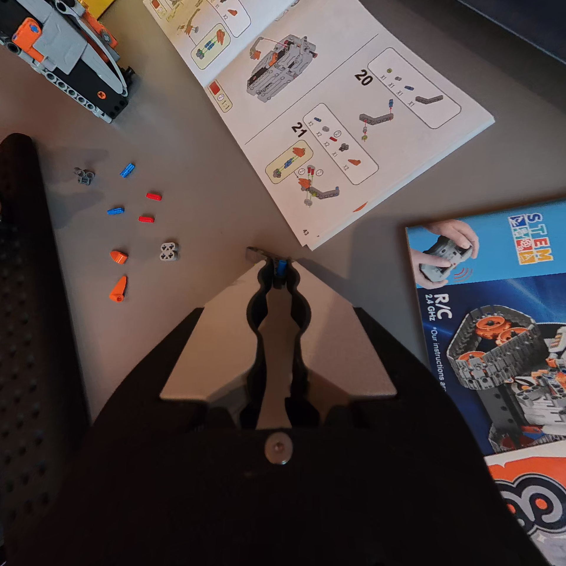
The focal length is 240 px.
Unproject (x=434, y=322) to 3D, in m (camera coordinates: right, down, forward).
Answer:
(0.080, 0.021, 0.126)

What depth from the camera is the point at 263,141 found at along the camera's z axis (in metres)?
0.18

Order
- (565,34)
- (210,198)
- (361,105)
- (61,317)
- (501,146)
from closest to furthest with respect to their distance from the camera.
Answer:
(565,34) < (501,146) < (361,105) < (210,198) < (61,317)

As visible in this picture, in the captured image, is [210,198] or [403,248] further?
[210,198]

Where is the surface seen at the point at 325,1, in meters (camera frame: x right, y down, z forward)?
(0.032, -0.207, 0.174)

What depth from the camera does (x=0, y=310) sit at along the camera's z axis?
242mm

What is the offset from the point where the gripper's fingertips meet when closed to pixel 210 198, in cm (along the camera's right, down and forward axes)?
(-5.9, -5.7, 4.4)

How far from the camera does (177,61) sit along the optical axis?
237mm

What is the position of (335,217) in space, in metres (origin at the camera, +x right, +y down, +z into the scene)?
(0.034, -0.043, 0.156)

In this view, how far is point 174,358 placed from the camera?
2.93 inches

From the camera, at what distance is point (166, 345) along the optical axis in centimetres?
7.9

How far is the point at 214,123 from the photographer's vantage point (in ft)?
0.68

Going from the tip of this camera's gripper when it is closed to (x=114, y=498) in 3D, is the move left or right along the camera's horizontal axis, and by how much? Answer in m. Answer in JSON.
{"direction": "left", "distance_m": 0.029}

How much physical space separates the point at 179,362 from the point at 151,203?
19.8 cm

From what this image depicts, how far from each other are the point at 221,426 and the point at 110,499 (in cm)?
2.2

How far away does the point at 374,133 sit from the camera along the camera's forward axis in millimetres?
155

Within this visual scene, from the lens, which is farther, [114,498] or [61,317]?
[61,317]

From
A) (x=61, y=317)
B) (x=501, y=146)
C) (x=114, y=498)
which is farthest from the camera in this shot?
(x=61, y=317)

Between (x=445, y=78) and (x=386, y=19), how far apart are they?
6.7 cm

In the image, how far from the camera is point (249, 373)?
7.0cm

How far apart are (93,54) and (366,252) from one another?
0.30 m

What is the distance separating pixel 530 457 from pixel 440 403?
94mm

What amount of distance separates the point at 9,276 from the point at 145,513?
33.3cm

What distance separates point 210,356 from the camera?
75mm

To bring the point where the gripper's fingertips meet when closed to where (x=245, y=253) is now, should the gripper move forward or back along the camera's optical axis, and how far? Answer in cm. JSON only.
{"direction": "forward", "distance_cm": 2.4}

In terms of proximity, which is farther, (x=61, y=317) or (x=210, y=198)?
(x=61, y=317)

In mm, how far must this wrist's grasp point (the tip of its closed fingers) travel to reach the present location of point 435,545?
130
